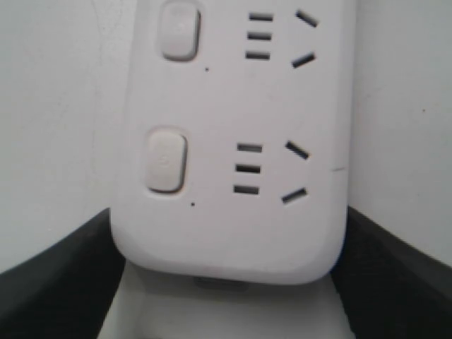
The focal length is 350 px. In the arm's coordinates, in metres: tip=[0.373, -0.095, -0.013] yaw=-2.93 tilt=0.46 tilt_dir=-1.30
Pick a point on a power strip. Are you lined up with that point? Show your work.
Power strip: at (233, 177)
Where the gripper would land: (229, 246)
Gap right in the image ≈ 0.002 m
Gap up in the image ≈ 0.023 m
Image right, in the arm's axes = (cos(yaw), sin(yaw)) = (cos(-2.93), sin(-2.93)) = (-0.978, -0.210)
Image up, in the arm's axes = (-sin(yaw), cos(yaw)) = (0.210, -0.978)
Move = gap right × image right + gap up × image up = 0.002 × (-0.978, -0.210) + 0.023 × (0.210, -0.978) = (0.003, -0.023) m
Goal = tip + move = (0.373, -0.095) + (0.003, -0.023) = (0.376, -0.118) m
Length of the move = √(0.003² + (-0.023)²) = 0.023 m
Lined up (within 0.02 m)? 0.023 ≥ 0.02, so no
